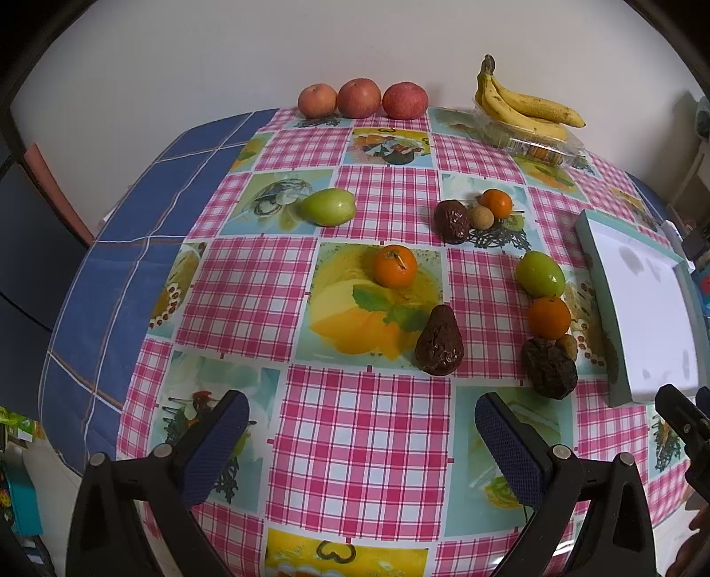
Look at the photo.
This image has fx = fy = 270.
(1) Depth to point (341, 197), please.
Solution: About 9.1 inches from the camera.
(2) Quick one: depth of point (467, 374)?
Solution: 7.3 inches or so.
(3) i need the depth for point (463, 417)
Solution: About 6.7 inches.
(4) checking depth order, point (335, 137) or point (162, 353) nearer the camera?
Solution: Point (162, 353) sits closer.
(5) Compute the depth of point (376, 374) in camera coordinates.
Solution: The depth is 7.4 inches.
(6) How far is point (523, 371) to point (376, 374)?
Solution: approx 4.6 inches
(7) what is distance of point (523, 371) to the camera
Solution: About 7.1 inches from the camera.
